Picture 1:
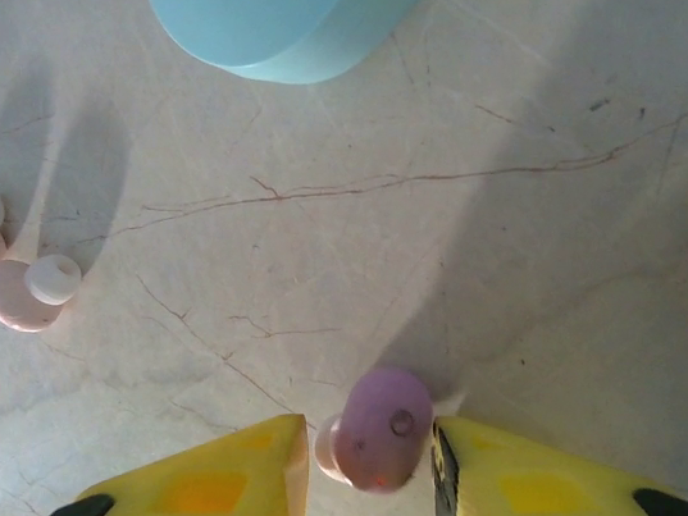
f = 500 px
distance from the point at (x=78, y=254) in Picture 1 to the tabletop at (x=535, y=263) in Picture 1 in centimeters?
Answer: 11.2 cm
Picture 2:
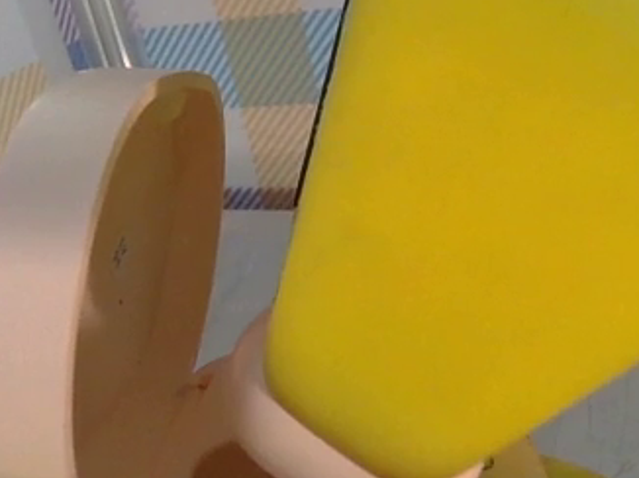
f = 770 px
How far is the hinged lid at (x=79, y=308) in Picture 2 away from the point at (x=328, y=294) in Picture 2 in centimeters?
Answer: 1.6 cm
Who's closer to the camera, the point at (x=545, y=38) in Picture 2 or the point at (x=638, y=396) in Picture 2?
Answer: the point at (x=545, y=38) in Picture 2
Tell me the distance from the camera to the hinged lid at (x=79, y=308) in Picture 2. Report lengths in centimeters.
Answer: 4.9 cm
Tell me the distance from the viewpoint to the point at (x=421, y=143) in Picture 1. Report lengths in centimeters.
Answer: 8.7 cm
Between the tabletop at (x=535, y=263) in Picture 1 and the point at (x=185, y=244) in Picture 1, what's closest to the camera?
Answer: the tabletop at (x=535, y=263) in Picture 1
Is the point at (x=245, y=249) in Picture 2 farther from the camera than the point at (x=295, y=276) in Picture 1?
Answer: yes
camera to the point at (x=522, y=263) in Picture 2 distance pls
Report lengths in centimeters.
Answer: 4.4 cm
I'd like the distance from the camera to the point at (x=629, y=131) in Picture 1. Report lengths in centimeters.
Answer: 7.2 cm
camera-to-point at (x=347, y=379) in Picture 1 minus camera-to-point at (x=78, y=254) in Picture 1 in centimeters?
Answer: -3.1 cm
